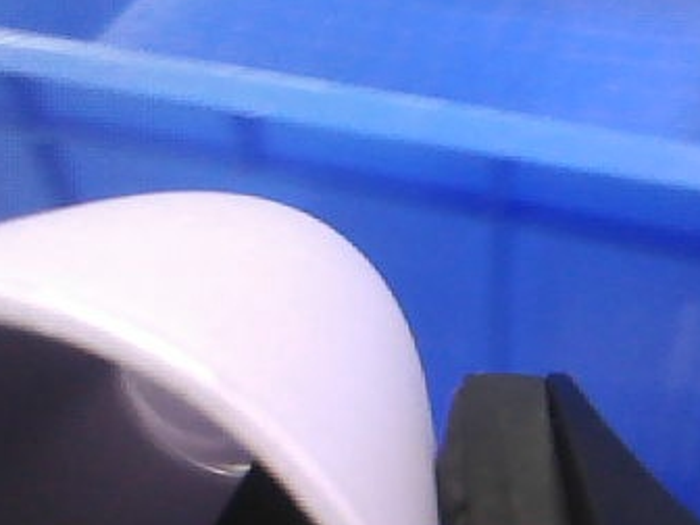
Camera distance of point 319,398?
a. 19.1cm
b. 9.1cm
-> b. 9.1cm
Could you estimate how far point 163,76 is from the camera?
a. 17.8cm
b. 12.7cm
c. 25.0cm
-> c. 25.0cm
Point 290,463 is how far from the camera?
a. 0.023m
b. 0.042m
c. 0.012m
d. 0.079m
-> d. 0.079m
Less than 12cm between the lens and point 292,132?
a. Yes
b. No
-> b. No
